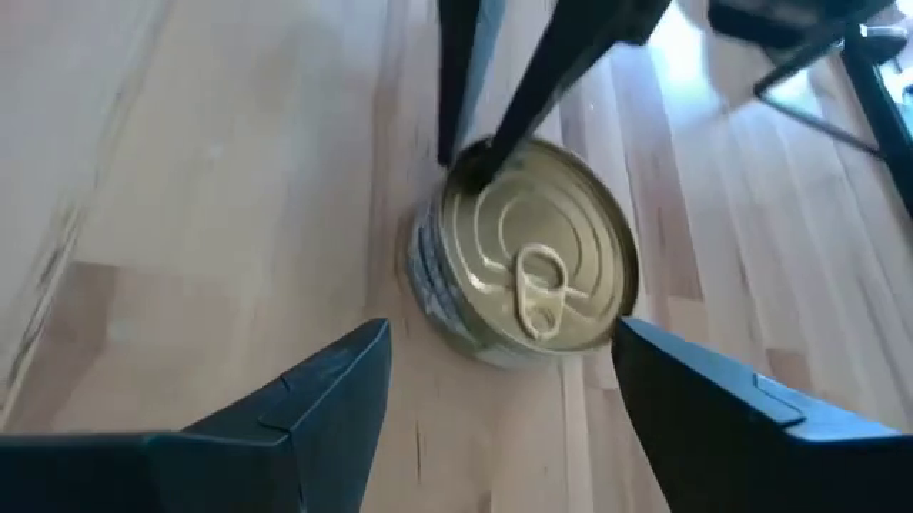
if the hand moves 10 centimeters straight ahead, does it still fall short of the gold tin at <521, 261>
no
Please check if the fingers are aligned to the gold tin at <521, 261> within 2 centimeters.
yes
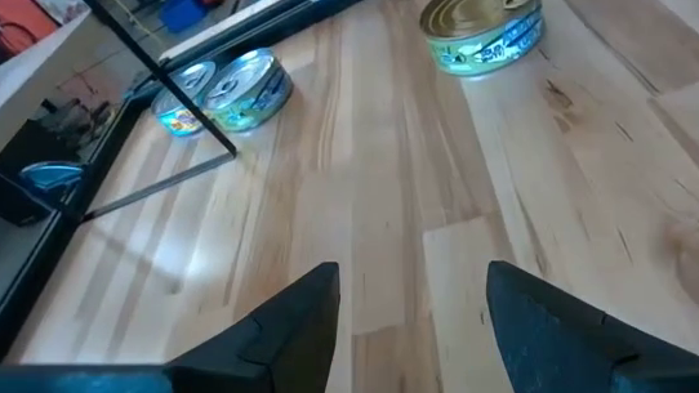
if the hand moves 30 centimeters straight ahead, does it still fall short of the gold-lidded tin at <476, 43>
no
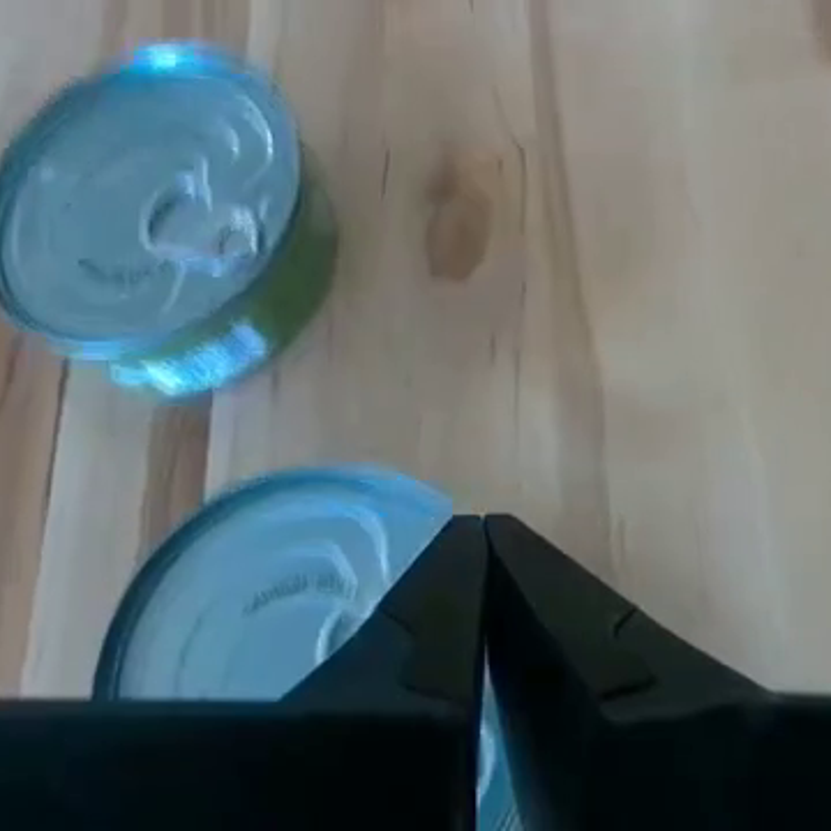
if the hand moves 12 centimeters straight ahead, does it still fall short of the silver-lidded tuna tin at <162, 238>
no
